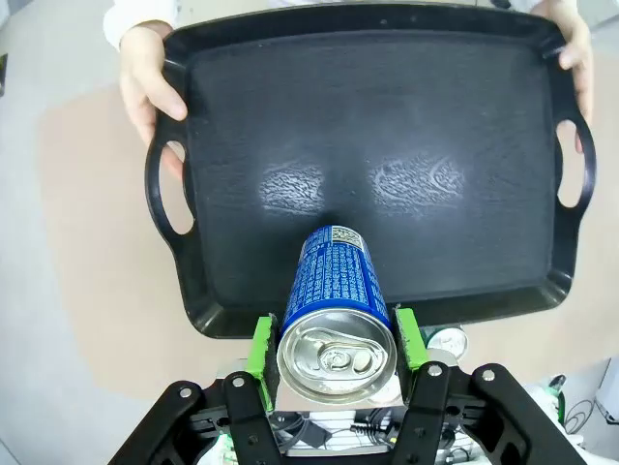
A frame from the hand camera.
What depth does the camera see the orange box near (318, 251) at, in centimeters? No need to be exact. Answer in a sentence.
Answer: This image doesn't seem to have an orange box in it.
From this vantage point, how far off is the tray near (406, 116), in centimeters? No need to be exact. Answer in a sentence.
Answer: From where the picture was taken, the tray near (406, 116) is about 29 cm away.
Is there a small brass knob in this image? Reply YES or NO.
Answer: NO.
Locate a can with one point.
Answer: (336, 291)
